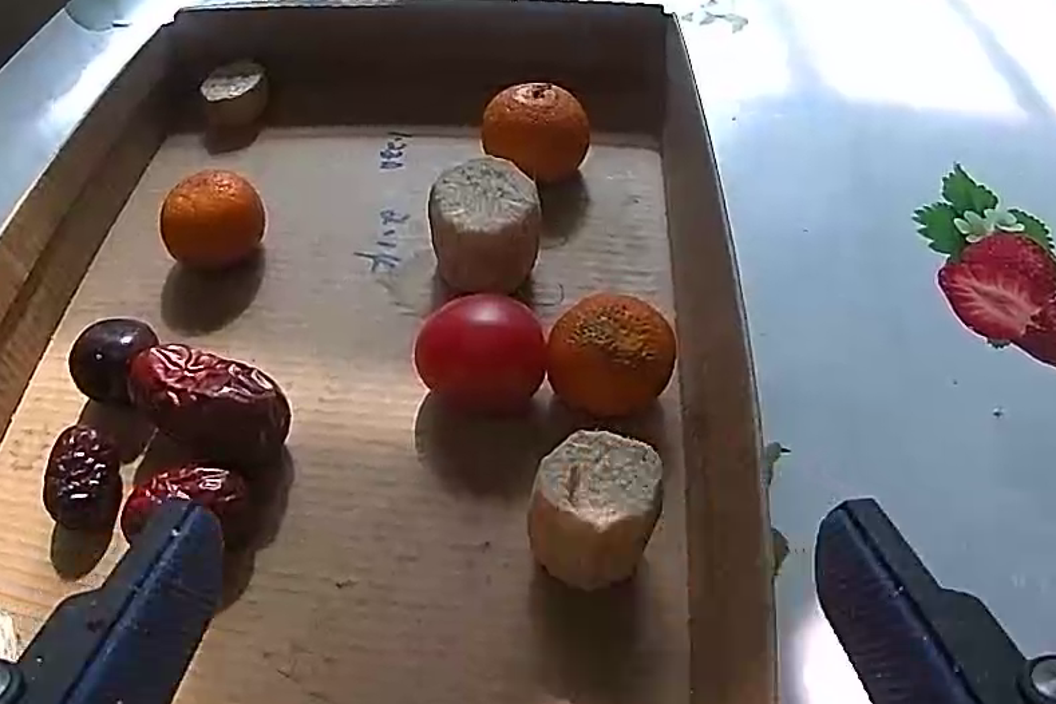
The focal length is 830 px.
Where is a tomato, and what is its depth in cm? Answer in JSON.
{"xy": [481, 349], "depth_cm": 19.6}
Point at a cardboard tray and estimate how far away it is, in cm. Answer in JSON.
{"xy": [712, 233], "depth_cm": 21.7}
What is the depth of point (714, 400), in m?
0.191
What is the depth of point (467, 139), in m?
0.291
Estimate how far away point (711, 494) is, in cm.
17.9
